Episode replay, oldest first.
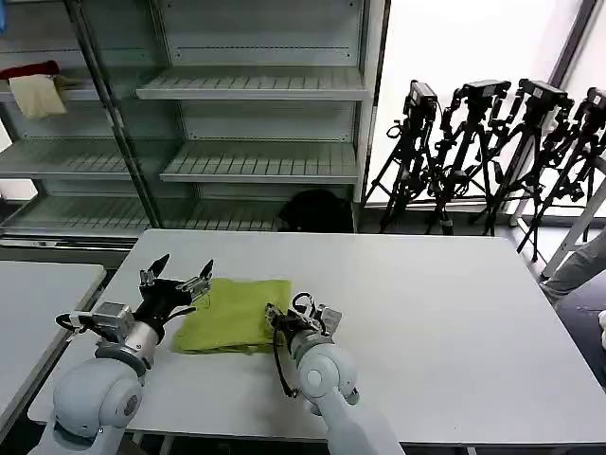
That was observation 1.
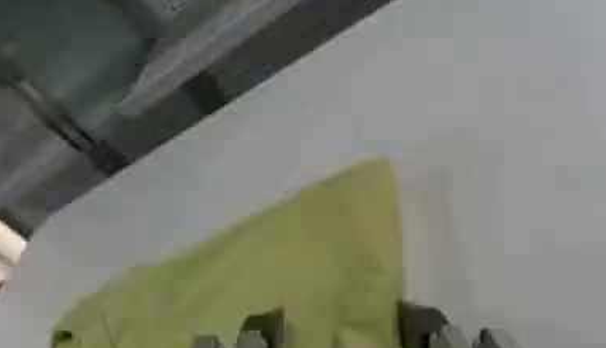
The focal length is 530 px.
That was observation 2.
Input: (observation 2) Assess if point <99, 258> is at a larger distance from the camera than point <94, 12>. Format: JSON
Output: {"value": false}
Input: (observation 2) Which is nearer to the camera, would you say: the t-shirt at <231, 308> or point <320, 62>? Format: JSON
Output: {"value": "t-shirt at <231, 308>"}
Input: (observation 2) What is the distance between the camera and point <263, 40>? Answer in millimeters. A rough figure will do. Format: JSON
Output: {"value_mm": 1346}
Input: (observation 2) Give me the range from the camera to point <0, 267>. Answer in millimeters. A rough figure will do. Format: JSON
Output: {"value_mm": 2505}
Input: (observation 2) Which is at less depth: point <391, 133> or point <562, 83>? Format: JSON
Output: {"value": "point <562, 83>"}
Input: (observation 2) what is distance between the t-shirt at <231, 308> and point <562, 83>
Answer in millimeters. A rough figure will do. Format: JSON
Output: {"value_mm": 207}
